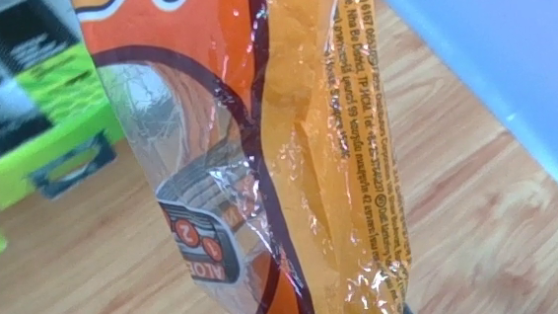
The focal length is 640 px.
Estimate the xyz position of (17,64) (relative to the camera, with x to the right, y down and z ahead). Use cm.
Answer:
(-15.5, -5.3, 41.2)

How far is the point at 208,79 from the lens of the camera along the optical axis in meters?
0.08

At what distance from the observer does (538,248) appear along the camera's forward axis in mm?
740

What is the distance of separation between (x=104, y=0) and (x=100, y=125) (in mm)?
356

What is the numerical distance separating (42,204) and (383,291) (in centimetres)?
61.1

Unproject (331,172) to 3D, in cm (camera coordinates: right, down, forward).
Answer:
(0.7, 0.2, 8.4)

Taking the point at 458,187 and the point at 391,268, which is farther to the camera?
the point at 458,187

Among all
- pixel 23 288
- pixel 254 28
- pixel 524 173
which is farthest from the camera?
pixel 524 173

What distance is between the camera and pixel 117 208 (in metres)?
0.66

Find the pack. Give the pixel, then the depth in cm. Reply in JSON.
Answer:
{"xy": [236, 90], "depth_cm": 7.9}

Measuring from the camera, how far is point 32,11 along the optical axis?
433mm

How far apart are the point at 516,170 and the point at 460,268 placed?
0.554ft

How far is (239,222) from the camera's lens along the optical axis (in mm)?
84

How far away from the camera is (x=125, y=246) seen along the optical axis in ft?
2.12

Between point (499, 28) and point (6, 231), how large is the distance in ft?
2.03

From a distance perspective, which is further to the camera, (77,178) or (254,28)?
(77,178)

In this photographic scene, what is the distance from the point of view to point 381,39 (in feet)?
2.79

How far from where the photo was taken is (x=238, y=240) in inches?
3.33
